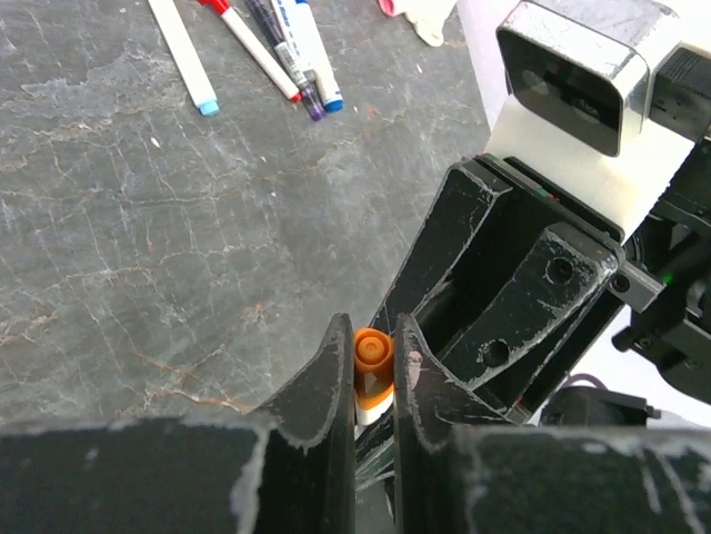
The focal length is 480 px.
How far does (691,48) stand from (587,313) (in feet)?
0.270

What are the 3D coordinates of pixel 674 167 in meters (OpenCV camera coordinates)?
(0.097, -0.030, 0.139)

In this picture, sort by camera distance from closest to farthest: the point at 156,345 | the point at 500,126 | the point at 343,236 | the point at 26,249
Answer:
1. the point at 500,126
2. the point at 26,249
3. the point at 156,345
4. the point at 343,236

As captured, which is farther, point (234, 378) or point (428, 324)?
point (234, 378)

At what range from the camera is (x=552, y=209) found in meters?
0.148

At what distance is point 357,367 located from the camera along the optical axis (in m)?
0.101

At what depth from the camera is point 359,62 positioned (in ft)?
1.395

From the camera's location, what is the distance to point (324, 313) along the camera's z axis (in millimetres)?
332

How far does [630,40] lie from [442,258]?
8.2 centimetres

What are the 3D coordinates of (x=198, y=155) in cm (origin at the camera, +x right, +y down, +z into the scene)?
(-9.1, -6.5, 28.4)

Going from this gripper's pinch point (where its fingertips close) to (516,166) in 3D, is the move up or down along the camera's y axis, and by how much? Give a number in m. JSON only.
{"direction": "up", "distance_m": 0.055}

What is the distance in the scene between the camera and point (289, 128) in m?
0.343

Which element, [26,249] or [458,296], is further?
[26,249]

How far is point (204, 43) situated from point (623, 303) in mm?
281

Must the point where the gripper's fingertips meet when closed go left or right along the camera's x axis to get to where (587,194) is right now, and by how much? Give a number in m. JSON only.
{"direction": "right", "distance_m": 0.069}

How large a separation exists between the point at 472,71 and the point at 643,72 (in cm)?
54.8

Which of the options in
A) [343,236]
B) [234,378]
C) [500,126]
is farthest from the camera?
[343,236]

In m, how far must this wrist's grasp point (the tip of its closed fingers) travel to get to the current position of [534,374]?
0.063

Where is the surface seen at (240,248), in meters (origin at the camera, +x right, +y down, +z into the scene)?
(-0.068, -0.011, 0.292)

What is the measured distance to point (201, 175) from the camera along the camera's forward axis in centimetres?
28.3

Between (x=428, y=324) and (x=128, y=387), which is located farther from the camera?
(x=128, y=387)

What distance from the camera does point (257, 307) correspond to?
0.959ft

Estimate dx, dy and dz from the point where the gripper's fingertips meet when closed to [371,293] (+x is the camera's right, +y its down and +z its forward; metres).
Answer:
(0.006, 0.001, 0.224)

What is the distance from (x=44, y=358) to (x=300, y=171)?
0.195m

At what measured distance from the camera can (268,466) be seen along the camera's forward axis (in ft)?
0.107

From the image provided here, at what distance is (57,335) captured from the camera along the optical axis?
21.3 centimetres

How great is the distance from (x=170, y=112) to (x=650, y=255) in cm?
26.1
